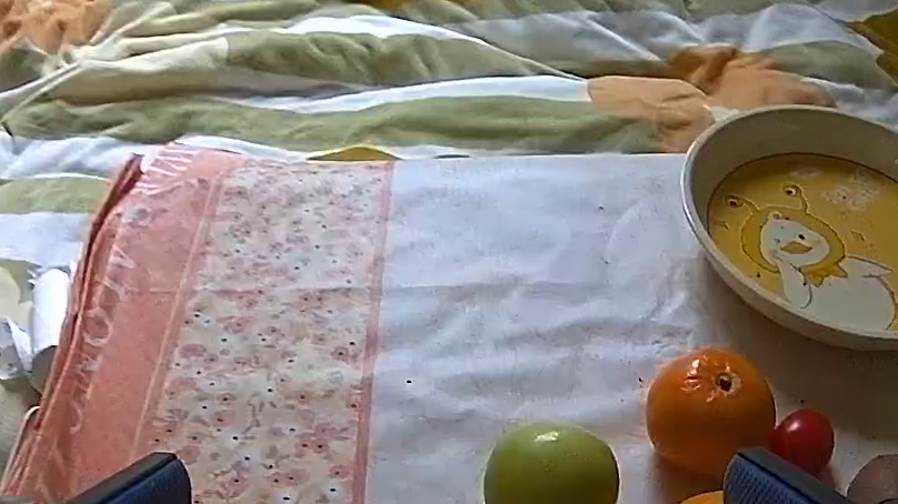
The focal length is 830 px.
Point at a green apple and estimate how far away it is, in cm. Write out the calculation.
Pixel: (552, 474)
Edge pixels: (484, 487), (618, 487)
Apparent span = 618 - 484 = 134 px
True span ≈ 5.3 cm
Depth = focal length * true span / apparent span = 830 * 5.3 / 134 = 32.8 cm
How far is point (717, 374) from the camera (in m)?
0.342
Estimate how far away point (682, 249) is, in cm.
45.9
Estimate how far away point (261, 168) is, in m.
0.528
